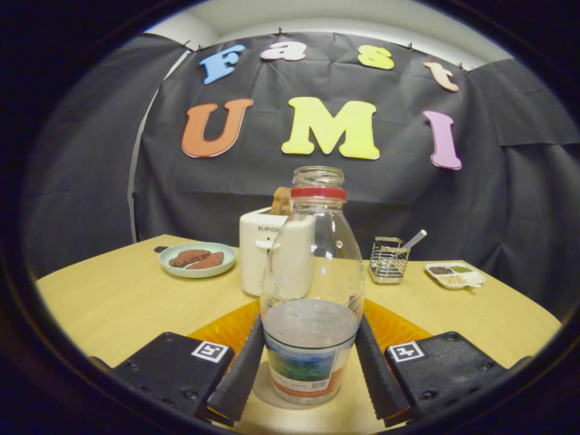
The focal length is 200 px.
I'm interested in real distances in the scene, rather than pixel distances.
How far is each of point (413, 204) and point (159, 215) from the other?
1033 millimetres

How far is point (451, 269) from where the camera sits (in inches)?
16.00

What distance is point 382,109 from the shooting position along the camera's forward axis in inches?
23.10

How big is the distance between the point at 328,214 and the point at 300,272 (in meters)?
0.037

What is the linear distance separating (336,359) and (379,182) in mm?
631

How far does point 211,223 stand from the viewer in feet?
2.340

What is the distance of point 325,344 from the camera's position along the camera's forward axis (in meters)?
0.083

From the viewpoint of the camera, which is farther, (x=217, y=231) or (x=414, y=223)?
(x=217, y=231)

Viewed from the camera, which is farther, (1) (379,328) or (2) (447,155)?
(2) (447,155)

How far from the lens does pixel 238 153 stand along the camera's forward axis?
68.1 cm

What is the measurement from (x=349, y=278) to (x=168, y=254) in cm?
51.1

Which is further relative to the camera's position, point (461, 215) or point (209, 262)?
point (461, 215)

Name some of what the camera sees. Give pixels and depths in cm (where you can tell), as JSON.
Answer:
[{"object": "counter", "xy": [117, 302]}, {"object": "orange coaster", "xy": [226, 329], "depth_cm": 9.3}, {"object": "upright bottle", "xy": [312, 290], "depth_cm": 9.1}]

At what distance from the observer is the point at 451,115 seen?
0.521 m

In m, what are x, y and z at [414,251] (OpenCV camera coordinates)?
(0.448, 0.140, 0.605)

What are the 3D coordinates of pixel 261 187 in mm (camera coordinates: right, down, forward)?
(-98, -118, 672)

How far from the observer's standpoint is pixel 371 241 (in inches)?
24.55

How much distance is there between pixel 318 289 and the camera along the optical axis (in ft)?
0.297
